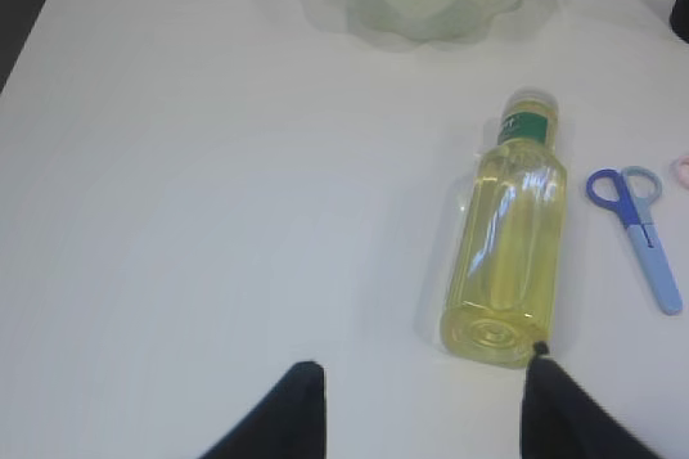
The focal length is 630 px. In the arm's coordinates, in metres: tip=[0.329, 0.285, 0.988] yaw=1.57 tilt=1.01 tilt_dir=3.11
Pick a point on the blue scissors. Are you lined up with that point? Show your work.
Blue scissors: pixel (633, 207)
Spot straight below the gripper: below the picture
Error right in the picture ≈ 0.164 m
Error up in the picture ≈ 0.244 m
Picture right, in the arm's axes = (cos(yaw), sin(yaw)) = (cos(1.57), sin(1.57)) = (0.001, 1.000)
Picture up, in the arm's axes = (-sin(yaw), cos(yaw)) = (-1.000, 0.001)
Move = error right · picture right + error up · picture up = 0.164 · (0.001, 1.000) + 0.244 · (-1.000, 0.001) = (-0.244, 0.164) m
Goal = tip + move = (0.329, 0.285) + (-0.244, 0.164) = (0.085, 0.449) m
Length of the move = √((-0.244)² + 0.164²) = 0.294 m
Lined up (within 0.02 m)? 0.294 ≥ 0.02, so no
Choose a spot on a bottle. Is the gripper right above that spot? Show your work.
Bottle: pixel (504, 278)
Spot straight below the gripper: below the picture
Error right in the picture ≈ 0.058 m
Error up in the picture ≈ 0.152 m
Picture right, in the arm's axes = (cos(yaw), sin(yaw)) = (cos(1.57), sin(1.57)) = (0.001, 1.000)
Picture up, in the arm's axes = (-sin(yaw), cos(yaw)) = (-1.000, 0.001)
Move = error right · picture right + error up · picture up = 0.058 · (0.001, 1.000) + 0.152 · (-1.000, 0.001) = (-0.152, 0.058) m
Goal = tip + move = (0.329, 0.285) + (-0.152, 0.058) = (0.177, 0.343) m
Length of the move = √((-0.152)² + 0.058²) = 0.163 m
Lined up (within 0.02 m)? 0.163 ≥ 0.02, so no
